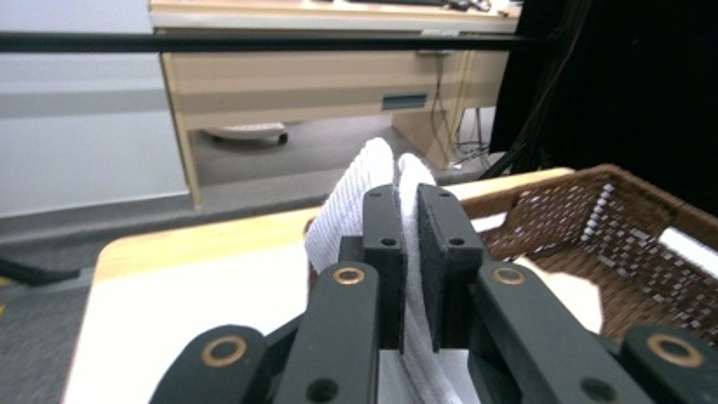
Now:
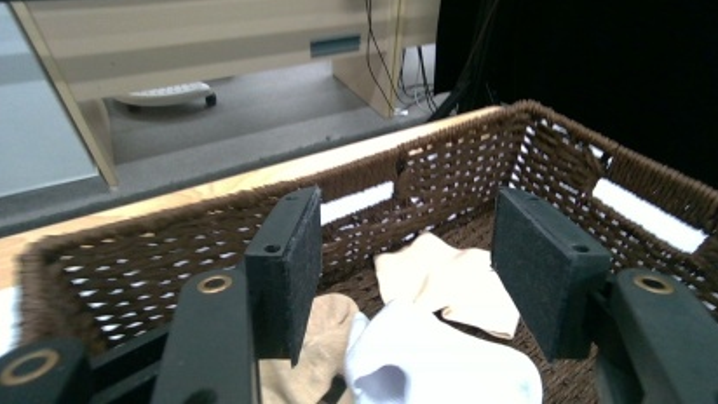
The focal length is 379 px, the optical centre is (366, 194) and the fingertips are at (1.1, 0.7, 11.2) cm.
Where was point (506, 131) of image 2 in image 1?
[589, 186]
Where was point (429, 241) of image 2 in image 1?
[524, 264]
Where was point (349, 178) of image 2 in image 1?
[482, 206]
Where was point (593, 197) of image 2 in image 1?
[660, 242]
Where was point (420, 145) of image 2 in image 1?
[531, 188]
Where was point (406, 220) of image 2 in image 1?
[509, 245]
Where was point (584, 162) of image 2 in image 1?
[654, 214]
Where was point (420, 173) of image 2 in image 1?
[525, 210]
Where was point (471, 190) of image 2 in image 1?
[556, 230]
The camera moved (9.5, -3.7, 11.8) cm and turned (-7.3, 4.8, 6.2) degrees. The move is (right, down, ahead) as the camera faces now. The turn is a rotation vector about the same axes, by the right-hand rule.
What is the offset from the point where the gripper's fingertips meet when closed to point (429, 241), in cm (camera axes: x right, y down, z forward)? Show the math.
In image 1: (524, 264)
Lens distortion: small
With the camera's turn undone = (524, 264) rotated by (7.3, -4.8, -6.2) degrees = (490, 199)
Disparity in x = 490 − 429 = 61 px
Pixels from centre = 490 − 366 = 124 px
Depth = (focal length × move right − pixels from centre × move ahead) / disparity = (379 × 9.5 − 124 × 11.8) / 61 = (3600.5 − 1463.2) / 61 = 2137.3 / 61 = 35.0 cm
Right of the camera = (x − centre x) × depth / focal length = (429 − 366) × 35.0 / 379 = 5.8 cm
Down from the camera = (y − centre y) × depth / focal length = (241 − 194) × 35.0 / 379 = 4.3 cm
From the fingertips = (right, down, depth) − fingertips = (5.8, 4.3, 35.0) − (1.1, 0.7, 11.2) = (4.7, 3.6, 23.8) cm
Is that point where the fingertips would close? no
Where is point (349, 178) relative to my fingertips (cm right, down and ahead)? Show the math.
In image 1: (482, 206)
Lens distortion: small
With the camera's turn undone = (482, 206) rotated by (7.3, -4.8, -6.2) degrees = (447, 147)
Disparity in x = 447 − 349 = 98 px
Pixels from centre = 447 − 366 = 81 px
Depth = (focal length × move right − pixels from centre × move ahead) / disparity = (379 × 9.5 − 81 × 11.8) / 98 = (3600.5 − 955.8) / 98 = 2644.7 / 98 = 27.0 cm
Right of the camera = (x − centre x) × depth / focal length = (349 − 366) × 27.0 / 379 = -1.2 cm
Down from the camera = (y − centre y) × depth / focal length = (178 − 194) × 27.0 / 379 = -1.1 cm
From the fingertips = (right, down, depth) − fingertips = (-1.2, -1.1, 27.0) − (1.1, 0.7, 11.2) = (-2.3, -1.8, 15.8) cm
Is that point where the fingertips would close? no
